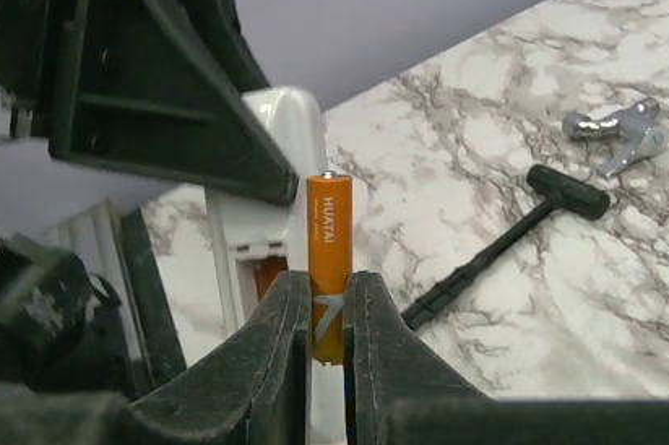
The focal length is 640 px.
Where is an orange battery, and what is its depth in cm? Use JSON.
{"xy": [328, 194], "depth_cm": 14.0}
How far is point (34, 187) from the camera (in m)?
0.727
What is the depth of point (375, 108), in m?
0.746
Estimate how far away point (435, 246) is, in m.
0.546
